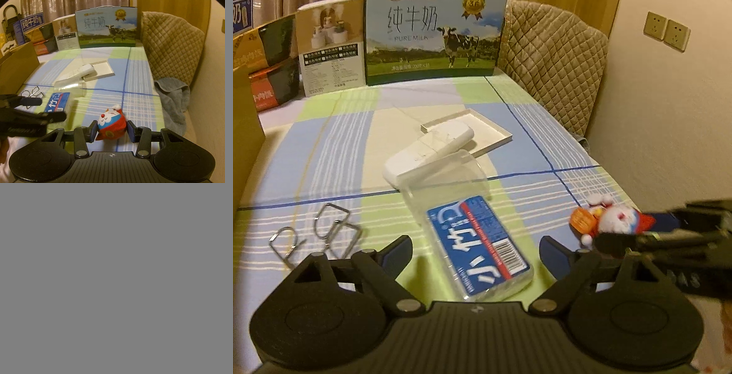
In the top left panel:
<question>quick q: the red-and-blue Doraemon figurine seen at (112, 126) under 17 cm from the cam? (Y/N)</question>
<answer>Y</answer>
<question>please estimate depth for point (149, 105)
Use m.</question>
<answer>Approximately 0.227 m</answer>
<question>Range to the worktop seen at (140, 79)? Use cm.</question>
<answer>Approximately 29.1 cm</answer>
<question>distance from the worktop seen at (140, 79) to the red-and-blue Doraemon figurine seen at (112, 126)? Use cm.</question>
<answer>Approximately 21.2 cm</answer>
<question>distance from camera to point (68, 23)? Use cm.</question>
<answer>Approximately 37.3 cm</answer>
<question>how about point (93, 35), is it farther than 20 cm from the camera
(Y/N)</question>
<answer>Y</answer>
